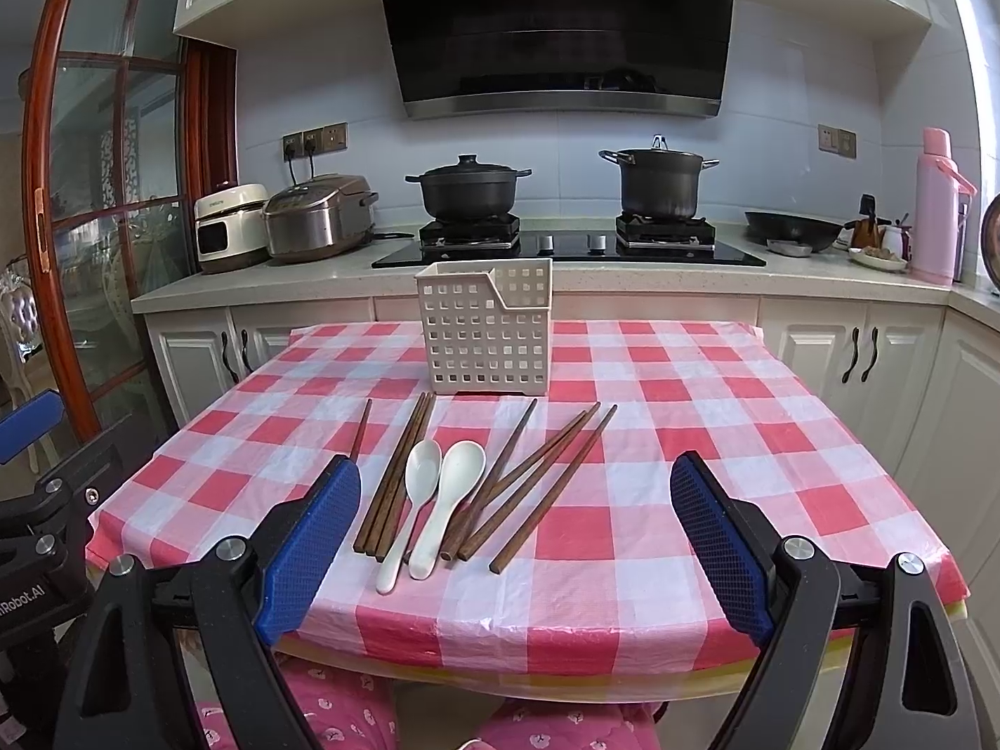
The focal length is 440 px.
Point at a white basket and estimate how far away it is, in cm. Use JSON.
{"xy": [484, 314], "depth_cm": 47.5}
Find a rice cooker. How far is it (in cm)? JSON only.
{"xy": [231, 235], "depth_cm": 99.7}
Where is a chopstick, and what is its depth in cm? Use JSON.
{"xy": [535, 517], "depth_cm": 31.6}
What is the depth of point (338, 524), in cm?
9.6
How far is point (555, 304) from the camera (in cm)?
76.2
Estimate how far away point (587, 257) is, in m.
0.791
